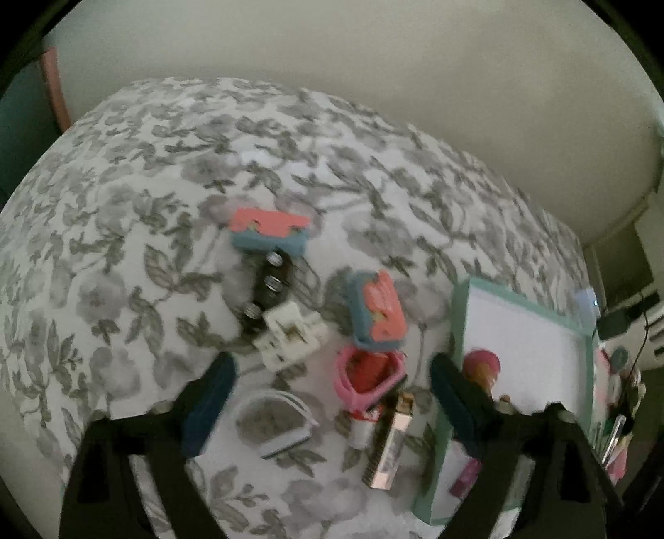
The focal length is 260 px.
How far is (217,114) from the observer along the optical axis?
0.31 m

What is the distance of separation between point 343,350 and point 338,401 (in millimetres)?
41

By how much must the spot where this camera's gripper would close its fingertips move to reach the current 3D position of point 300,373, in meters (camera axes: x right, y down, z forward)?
(-0.023, 0.032, 0.055)

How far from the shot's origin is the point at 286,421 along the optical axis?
16.8cm

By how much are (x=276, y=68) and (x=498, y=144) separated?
45.9 cm

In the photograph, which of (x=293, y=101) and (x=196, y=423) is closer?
(x=196, y=423)

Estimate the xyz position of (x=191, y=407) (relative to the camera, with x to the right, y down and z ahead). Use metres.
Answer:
(-0.047, 0.042, 0.070)

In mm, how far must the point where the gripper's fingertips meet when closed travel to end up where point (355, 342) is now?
47

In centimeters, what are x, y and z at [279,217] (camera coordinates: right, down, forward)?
(-4.5, -6.0, 21.8)

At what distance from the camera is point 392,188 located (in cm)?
28.2

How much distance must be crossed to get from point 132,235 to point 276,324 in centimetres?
19.3

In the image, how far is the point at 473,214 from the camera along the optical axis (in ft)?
0.96

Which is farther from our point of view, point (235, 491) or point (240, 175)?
point (240, 175)

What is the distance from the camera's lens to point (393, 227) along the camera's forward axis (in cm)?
25.9

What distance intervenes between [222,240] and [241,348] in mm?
102

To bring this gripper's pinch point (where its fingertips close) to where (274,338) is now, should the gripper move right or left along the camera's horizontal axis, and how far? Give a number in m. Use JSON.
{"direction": "left", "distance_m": 0.035}

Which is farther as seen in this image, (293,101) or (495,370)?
(293,101)

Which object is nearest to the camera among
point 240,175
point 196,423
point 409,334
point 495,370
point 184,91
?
point 196,423

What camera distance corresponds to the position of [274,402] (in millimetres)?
173

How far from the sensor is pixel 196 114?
0.30 meters

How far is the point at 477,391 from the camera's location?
8.0 centimetres

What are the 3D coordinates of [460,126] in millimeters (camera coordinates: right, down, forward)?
(241, -296, 364)

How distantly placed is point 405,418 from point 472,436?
0.366 ft

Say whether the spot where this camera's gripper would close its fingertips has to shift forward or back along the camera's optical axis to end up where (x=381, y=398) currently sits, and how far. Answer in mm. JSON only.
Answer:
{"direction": "forward", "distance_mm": 24}

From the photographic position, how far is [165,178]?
234 mm

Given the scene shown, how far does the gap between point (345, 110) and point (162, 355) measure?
426 mm

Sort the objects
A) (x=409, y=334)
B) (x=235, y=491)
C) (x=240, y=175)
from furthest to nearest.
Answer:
(x=240, y=175), (x=409, y=334), (x=235, y=491)
